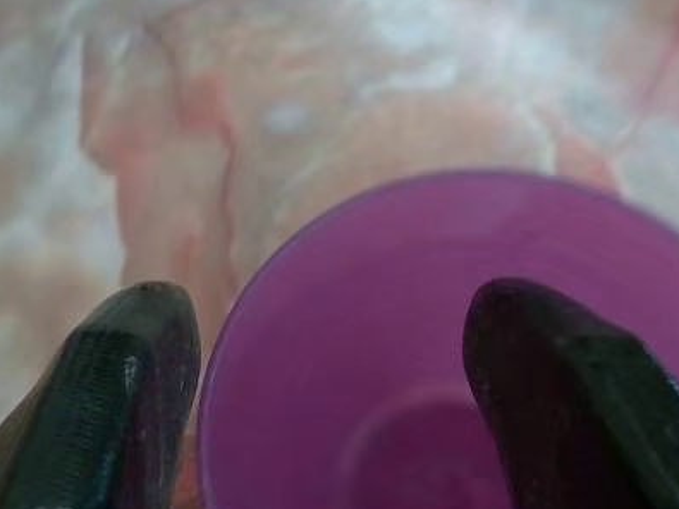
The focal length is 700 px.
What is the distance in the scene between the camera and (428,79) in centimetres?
21.4

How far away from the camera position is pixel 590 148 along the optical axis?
0.197 m

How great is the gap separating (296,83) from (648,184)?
105mm

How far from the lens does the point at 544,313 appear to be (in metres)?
0.086

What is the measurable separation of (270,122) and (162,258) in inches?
2.11

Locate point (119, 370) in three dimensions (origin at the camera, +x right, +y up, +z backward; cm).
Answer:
(-2.2, -1.2, -6.8)

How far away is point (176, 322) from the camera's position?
0.087 meters

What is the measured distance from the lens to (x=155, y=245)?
199mm

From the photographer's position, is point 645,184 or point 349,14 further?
point 349,14

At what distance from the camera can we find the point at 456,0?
0.747 ft

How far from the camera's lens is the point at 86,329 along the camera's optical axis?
0.075m

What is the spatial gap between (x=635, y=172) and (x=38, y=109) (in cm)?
18.7

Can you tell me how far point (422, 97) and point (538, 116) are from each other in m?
0.033

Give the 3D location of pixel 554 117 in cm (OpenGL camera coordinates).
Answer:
(5.9, 3.8, -20.3)

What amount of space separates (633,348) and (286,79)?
16.7 centimetres

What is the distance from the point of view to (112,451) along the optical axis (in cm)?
6.0

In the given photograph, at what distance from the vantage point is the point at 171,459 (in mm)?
82

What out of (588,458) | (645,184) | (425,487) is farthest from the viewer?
(645,184)

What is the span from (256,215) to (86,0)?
4.87 inches

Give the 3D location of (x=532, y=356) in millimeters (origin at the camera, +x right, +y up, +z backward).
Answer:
(22, -12, -85)

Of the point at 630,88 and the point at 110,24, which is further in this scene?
the point at 110,24

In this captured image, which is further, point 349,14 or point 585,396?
point 349,14

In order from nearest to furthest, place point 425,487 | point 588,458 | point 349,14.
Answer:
point 588,458 < point 425,487 < point 349,14
